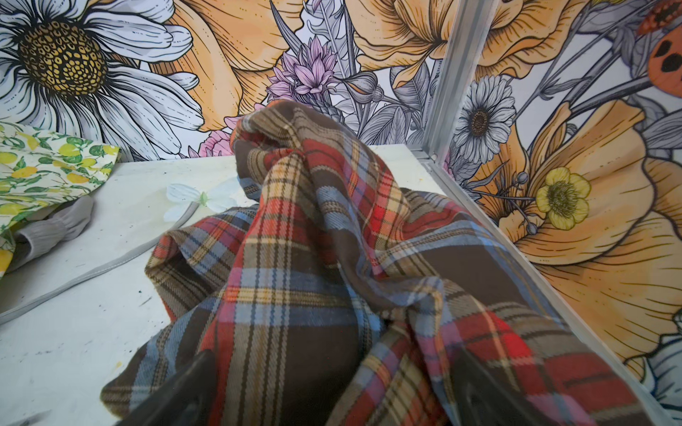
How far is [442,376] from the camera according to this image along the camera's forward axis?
9.0cm

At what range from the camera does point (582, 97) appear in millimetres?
243

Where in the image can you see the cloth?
(332, 240)

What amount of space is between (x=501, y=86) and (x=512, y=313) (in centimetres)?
35.1

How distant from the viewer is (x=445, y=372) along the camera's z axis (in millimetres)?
90

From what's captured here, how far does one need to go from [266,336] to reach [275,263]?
0.03 m

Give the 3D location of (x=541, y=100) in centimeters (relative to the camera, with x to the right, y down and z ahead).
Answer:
(24.5, -13.8, 28.2)

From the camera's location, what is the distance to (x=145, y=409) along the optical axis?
2.54 inches

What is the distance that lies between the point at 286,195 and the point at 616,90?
31.6 cm

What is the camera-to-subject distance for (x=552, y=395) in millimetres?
79

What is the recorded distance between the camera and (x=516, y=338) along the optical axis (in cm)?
8.8

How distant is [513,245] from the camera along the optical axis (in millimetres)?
335

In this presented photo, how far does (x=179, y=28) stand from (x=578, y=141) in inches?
19.48

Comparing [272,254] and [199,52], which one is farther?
[199,52]

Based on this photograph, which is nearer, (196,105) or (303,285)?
(303,285)

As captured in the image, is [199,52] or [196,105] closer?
[199,52]

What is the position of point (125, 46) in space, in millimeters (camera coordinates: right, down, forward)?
(-281, -226, 322)

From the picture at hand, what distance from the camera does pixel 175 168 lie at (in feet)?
1.22
